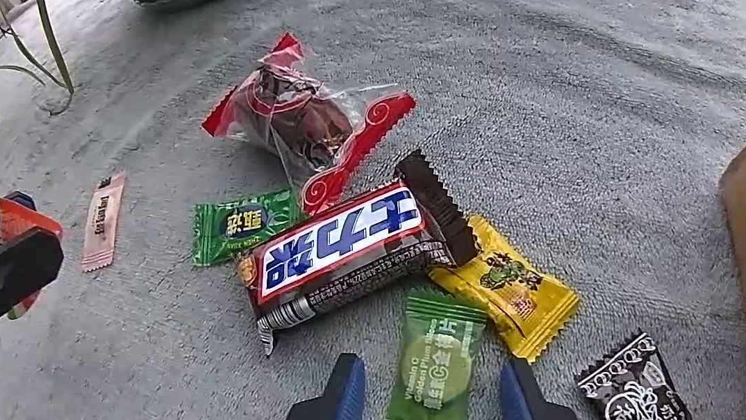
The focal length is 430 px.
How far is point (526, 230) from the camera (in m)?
0.144
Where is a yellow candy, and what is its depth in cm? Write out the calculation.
Pixel: (527, 304)
Edge pixels: (469, 262), (556, 333)
Span in the image = √((556 − 469)² + (333 − 262)²) = 112 px
Real span ≈ 3.5 cm
Depth = focal length × real span ÷ span in the image = 430 × 3.5 ÷ 112 = 13.4 cm
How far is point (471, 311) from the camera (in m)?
0.129
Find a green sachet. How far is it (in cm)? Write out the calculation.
Pixel: (442, 329)
Edge pixels: (399, 365), (471, 378)
Span in the image = √((471 − 399)² + (378 − 365)²) = 73 px
Real span ≈ 2.2 cm
Depth = focal length × real span ÷ span in the image = 430 × 2.2 ÷ 73 = 13.0 cm
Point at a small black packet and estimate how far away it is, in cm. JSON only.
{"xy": [631, 389], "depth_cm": 11.5}
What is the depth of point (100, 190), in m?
0.167
